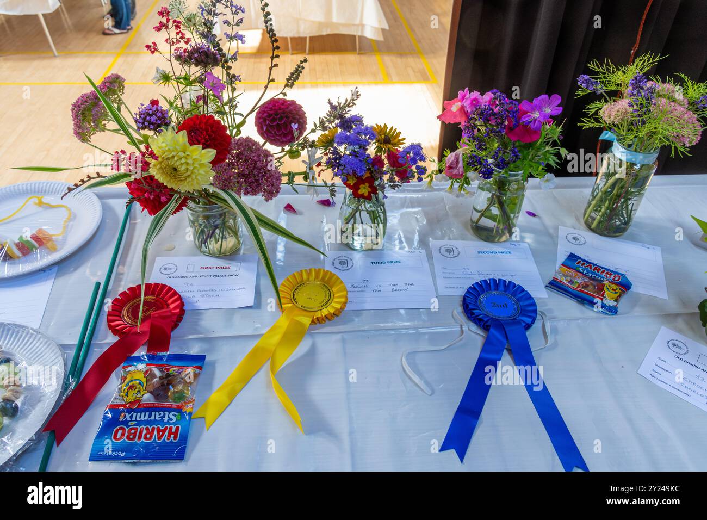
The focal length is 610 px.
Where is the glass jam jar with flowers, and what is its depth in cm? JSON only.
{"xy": [499, 155], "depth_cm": 75.9}
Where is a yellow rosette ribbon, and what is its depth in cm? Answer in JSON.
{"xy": [283, 336], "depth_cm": 73.5}
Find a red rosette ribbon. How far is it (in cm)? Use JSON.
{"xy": [124, 347], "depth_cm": 70.4}
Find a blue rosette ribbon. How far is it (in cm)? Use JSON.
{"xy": [504, 329], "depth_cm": 74.7}
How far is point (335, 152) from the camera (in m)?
0.74
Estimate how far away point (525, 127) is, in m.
0.76
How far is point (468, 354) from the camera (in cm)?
73.6
